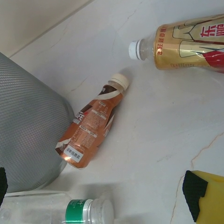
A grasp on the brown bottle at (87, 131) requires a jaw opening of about 2 in.
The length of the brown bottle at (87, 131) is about 6 in.
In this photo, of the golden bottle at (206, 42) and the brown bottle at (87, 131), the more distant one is the brown bottle.
